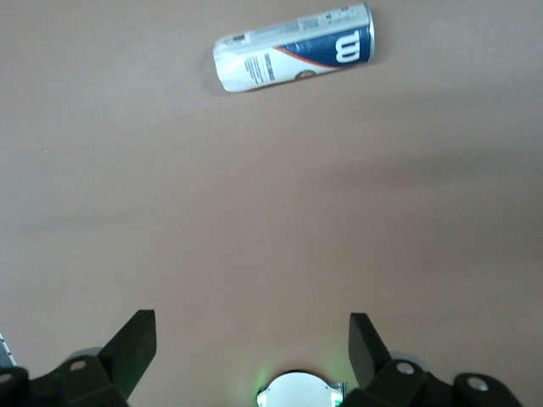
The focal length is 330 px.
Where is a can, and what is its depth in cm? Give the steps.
Location: (333, 40)
Edges: (216, 69), (373, 30)
Size in the image = sqrt((373 - 216)^2 + (69 - 30)^2) = 162 px
Real size ≈ 21.0 cm
Distance = focal length * real size / size in the image = 330 * 21.0 / 162 = 42.8 cm
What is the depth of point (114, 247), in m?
0.634
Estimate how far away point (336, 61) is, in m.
0.436
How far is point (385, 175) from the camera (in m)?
0.547
